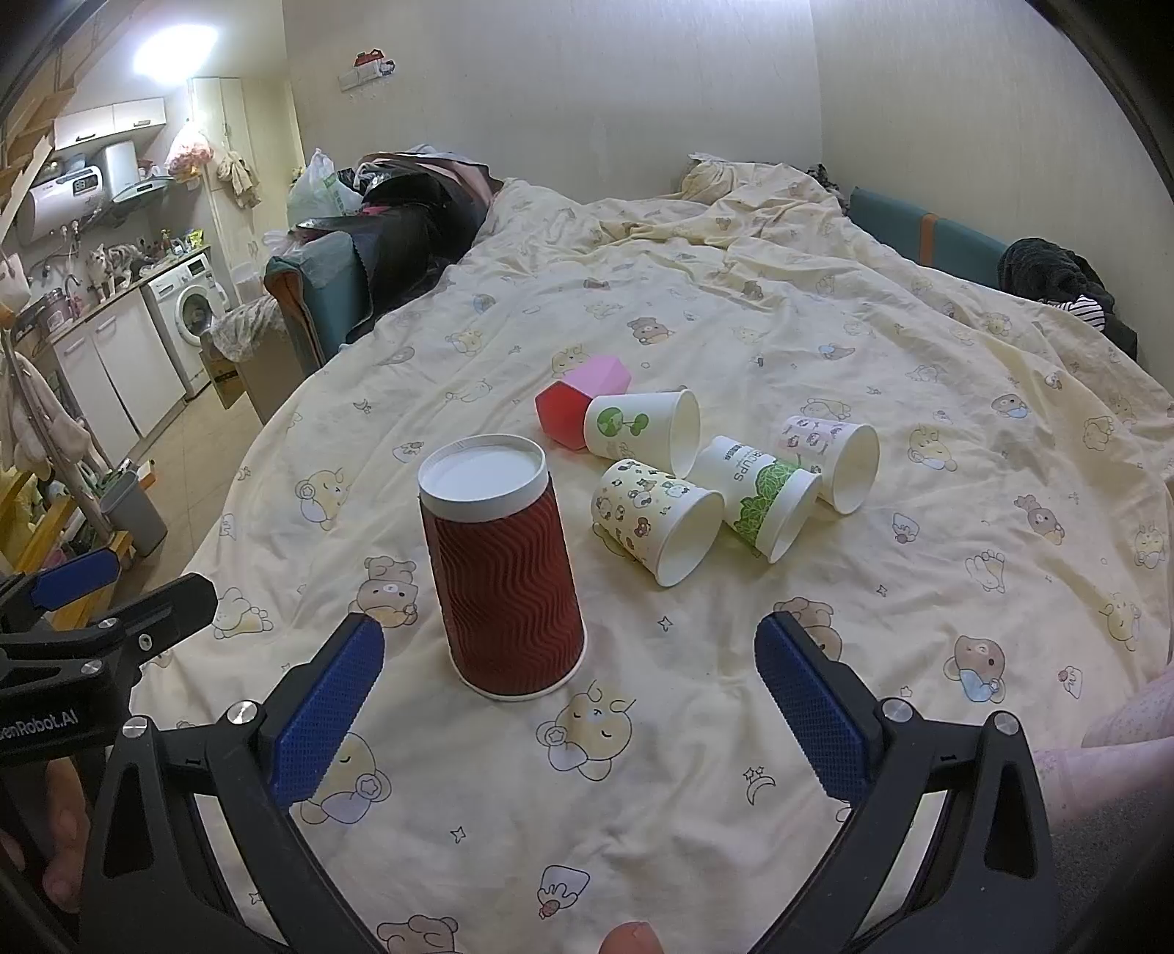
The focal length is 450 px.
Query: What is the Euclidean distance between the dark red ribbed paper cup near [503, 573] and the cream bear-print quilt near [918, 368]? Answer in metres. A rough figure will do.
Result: 0.58 metres
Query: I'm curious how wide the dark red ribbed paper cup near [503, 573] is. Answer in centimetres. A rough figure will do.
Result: 6 centimetres
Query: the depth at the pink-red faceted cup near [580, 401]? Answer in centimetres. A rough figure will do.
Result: 38 centimetres
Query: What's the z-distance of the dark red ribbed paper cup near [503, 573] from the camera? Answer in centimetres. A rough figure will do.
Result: 19 centimetres
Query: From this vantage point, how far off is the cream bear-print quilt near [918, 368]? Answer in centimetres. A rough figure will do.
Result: 45 centimetres
